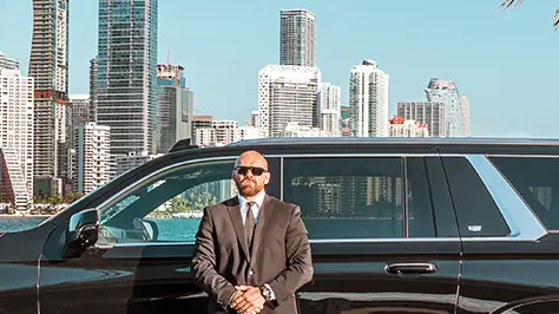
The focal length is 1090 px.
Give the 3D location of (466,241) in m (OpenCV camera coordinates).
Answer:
(1.03, 0.47, 5.99)

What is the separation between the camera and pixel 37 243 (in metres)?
6.12

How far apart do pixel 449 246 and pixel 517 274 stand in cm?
39

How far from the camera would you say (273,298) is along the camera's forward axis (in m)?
5.56

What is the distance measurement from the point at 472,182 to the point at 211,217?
1.53 meters

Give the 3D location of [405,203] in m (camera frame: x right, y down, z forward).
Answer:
(0.71, 0.26, 6.13)

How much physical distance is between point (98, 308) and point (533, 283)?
2.39 meters

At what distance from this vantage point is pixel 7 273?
6095mm

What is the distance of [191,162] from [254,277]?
99 cm

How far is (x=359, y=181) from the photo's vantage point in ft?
20.5

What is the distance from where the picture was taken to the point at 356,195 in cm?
622

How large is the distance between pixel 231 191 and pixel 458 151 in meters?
1.34

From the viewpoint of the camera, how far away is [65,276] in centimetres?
605

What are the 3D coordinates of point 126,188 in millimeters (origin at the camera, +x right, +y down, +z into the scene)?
(-865, 178, 6168)

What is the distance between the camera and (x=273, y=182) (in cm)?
618

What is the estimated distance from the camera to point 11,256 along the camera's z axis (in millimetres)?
6109

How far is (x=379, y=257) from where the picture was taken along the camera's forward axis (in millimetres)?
5933

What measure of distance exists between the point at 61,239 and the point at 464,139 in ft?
7.83
